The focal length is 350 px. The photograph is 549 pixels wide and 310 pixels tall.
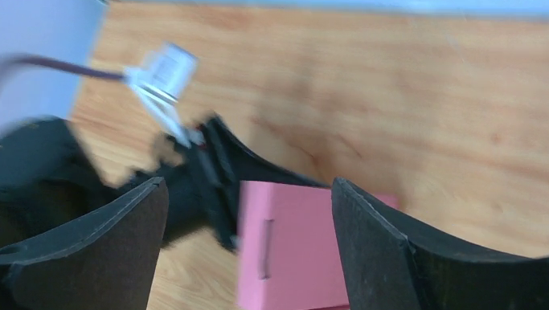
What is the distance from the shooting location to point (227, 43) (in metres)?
0.403

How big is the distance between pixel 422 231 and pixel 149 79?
19.8 centimetres

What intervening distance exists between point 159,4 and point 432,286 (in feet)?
1.661

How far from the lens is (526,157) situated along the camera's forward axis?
26.1cm

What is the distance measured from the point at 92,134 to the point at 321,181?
1.161ft

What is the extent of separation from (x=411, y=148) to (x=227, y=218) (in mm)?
166

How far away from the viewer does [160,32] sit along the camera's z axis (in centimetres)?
45.9

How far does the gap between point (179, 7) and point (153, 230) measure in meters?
0.406

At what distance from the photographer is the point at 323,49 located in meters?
0.347

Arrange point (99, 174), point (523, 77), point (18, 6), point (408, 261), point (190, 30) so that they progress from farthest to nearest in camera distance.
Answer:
point (18, 6)
point (190, 30)
point (523, 77)
point (99, 174)
point (408, 261)

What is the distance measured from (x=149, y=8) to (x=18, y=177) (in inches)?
15.55

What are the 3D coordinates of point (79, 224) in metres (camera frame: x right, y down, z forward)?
(-0.053, 0.019, 0.090)

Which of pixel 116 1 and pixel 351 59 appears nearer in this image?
pixel 351 59

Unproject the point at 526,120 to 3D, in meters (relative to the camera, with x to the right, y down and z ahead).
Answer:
(0.184, -0.026, 0.266)

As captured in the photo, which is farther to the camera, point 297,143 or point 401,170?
point 297,143

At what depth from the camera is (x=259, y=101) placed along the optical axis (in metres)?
0.370

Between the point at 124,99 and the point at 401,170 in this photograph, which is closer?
the point at 401,170

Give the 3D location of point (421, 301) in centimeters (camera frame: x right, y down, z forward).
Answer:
(3.0, 3.0, 7.3)

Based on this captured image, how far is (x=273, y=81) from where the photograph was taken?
0.367m

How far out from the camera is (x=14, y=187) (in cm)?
15.6

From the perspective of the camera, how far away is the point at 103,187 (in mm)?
204

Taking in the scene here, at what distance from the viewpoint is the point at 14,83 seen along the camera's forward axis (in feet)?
1.613

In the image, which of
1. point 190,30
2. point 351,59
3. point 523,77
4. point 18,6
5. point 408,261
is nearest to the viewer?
point 408,261
